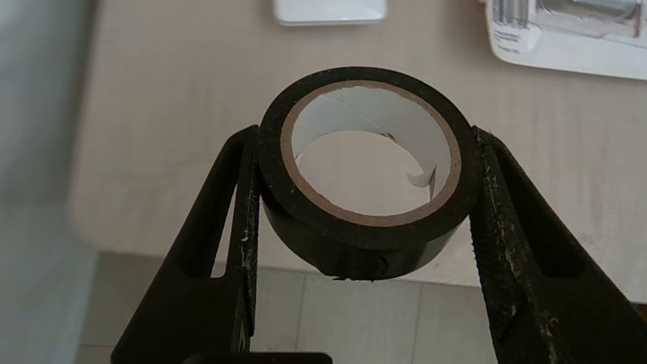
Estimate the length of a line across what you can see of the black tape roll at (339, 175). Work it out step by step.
Actual size ~ 5.1 cm
Opposite edges: (261, 184), (480, 160)
Size in the image = sqrt((480 - 261)**2 + (184 - 160)**2) = 220 px
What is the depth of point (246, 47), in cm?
20.7
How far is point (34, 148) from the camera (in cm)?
21.5
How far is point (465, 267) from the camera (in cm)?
22.6
